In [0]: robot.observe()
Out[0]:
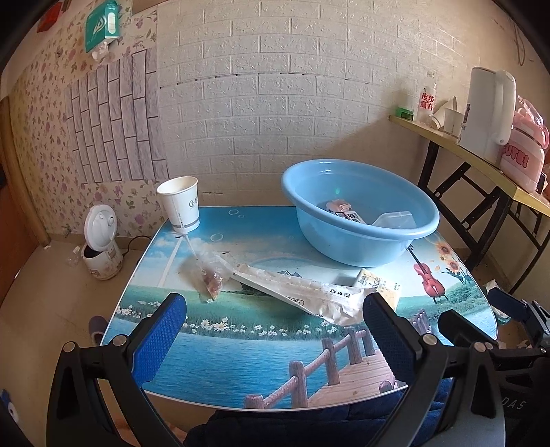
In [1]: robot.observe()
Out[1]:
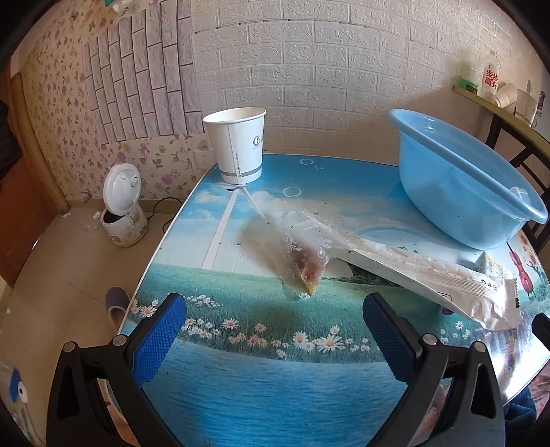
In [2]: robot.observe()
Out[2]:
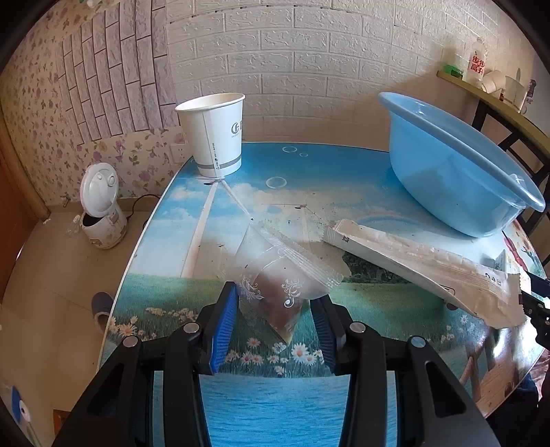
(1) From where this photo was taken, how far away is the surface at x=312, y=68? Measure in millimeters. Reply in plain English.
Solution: The camera sees the surface at x=312, y=68 at a depth of 477 millimetres.
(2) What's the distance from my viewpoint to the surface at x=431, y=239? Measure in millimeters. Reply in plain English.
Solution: The surface at x=431, y=239 appears at a camera distance of 160 millimetres.
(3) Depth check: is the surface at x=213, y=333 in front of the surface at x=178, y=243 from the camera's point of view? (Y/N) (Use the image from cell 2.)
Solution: Y.
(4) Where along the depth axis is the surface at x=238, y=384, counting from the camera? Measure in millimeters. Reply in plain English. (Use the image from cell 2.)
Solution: The camera sees the surface at x=238, y=384 at a depth of 93 millimetres.
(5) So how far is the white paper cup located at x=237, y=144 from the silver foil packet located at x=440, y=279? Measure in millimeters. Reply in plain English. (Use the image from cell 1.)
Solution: The Euclidean distance from the white paper cup located at x=237, y=144 to the silver foil packet located at x=440, y=279 measures 225 millimetres.
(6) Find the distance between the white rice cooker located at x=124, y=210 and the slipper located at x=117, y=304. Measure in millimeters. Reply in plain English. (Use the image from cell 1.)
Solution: The segment joining the white rice cooker located at x=124, y=210 and the slipper located at x=117, y=304 has a length of 395 millimetres.
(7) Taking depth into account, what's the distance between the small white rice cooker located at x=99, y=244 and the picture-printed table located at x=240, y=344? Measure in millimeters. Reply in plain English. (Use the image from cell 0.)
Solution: The real-world distance between the small white rice cooker located at x=99, y=244 and the picture-printed table located at x=240, y=344 is approximately 942 millimetres.
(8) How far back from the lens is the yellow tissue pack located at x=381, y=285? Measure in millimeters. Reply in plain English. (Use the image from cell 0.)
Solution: The camera sees the yellow tissue pack located at x=381, y=285 at a depth of 233 millimetres.
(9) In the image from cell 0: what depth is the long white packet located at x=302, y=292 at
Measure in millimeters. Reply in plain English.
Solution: The camera is separated from the long white packet located at x=302, y=292 by 221 millimetres.
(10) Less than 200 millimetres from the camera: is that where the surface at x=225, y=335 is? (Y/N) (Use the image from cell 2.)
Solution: Y.
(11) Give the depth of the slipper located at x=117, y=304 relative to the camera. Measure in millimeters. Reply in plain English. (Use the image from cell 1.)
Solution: Seen from the camera, the slipper located at x=117, y=304 lies at a depth of 600 millimetres.
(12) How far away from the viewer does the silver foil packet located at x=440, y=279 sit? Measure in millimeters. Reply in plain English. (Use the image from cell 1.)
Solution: By my estimate, the silver foil packet located at x=440, y=279 is 115 millimetres from the camera.
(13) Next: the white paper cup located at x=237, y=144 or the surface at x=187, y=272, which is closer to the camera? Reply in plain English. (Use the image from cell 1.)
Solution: Of the two, the white paper cup located at x=237, y=144 and the surface at x=187, y=272, the one nearest the camera is the surface at x=187, y=272.
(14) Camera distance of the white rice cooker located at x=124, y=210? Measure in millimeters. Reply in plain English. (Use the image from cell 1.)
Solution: The camera sees the white rice cooker located at x=124, y=210 at a depth of 736 millimetres.
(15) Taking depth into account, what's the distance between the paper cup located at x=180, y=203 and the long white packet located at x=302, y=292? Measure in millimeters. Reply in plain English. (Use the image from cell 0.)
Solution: The long white packet located at x=302, y=292 lies at a distance from the paper cup located at x=180, y=203 of about 232 millimetres.
